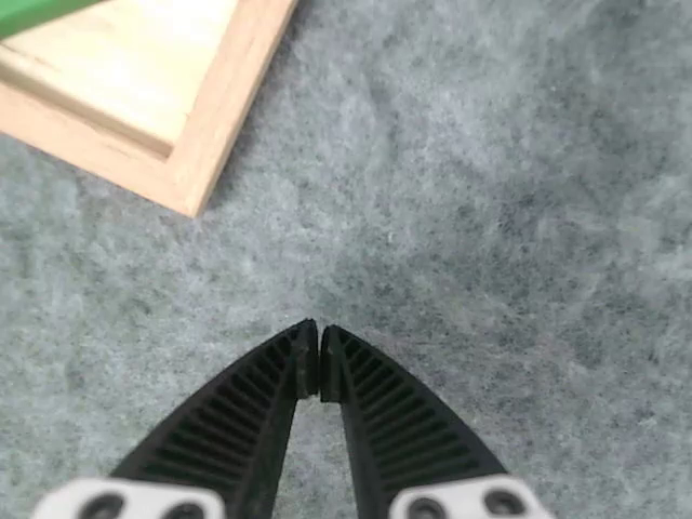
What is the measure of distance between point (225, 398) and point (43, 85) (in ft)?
0.28

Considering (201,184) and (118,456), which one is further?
(118,456)

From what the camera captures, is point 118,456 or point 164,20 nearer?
point 164,20

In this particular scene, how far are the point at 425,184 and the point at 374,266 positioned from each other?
0.085 ft

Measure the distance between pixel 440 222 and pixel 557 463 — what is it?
83 millimetres

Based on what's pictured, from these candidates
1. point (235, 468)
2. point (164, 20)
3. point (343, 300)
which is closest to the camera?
point (235, 468)

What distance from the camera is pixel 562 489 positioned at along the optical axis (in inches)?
5.97

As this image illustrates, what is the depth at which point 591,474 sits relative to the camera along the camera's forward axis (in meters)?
0.15

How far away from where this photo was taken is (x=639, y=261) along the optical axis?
139 mm

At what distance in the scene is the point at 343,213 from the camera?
0.13 metres

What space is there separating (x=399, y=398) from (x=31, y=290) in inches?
3.84

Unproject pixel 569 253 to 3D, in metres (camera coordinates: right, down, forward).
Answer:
(0.064, 0.000, 0.137)

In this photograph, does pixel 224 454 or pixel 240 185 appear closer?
pixel 224 454

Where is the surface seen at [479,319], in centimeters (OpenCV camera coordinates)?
(3.9, 1.9, 13.9)

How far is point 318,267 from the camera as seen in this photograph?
0.436 ft

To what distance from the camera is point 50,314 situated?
12.9 centimetres

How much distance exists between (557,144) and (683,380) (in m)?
0.08

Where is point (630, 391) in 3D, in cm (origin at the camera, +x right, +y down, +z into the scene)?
(8.7, 4.1, 14.8)

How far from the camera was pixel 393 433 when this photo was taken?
0.300ft

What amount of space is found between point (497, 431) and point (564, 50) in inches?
4.24

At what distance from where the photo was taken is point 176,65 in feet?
0.38

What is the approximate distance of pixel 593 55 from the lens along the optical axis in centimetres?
12.9

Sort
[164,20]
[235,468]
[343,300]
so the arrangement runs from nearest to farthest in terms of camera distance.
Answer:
[235,468], [164,20], [343,300]
